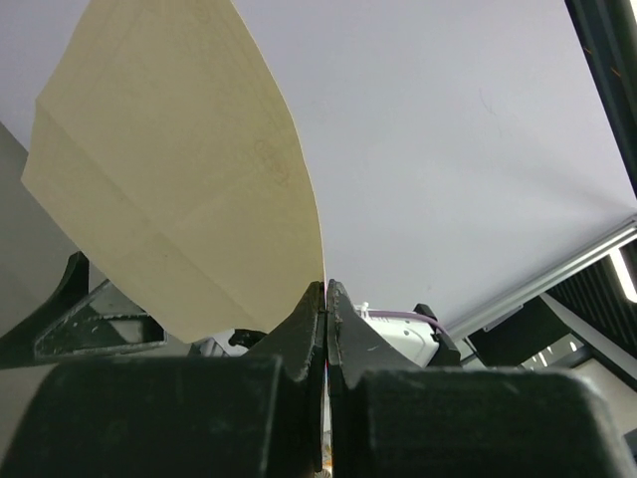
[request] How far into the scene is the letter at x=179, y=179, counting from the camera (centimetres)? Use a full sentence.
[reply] The photo places the letter at x=179, y=179 at a depth of 19.0 cm.
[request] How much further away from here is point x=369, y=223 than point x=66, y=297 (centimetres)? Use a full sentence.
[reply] Point x=369, y=223 is farther from the camera than point x=66, y=297 by 44.7 cm.
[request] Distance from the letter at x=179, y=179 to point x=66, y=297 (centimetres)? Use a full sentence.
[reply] Taking depth into account, point x=66, y=297 and the letter at x=179, y=179 are 23.6 cm apart.
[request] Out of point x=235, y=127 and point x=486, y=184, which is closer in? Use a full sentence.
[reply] Out of point x=235, y=127 and point x=486, y=184, closest to the camera is point x=235, y=127.
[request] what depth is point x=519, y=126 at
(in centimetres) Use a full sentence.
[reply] Seen from the camera, point x=519, y=126 lies at a depth of 74.4 cm.
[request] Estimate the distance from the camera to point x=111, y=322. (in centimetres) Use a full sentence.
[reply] The camera sees point x=111, y=322 at a depth of 27.1 cm.
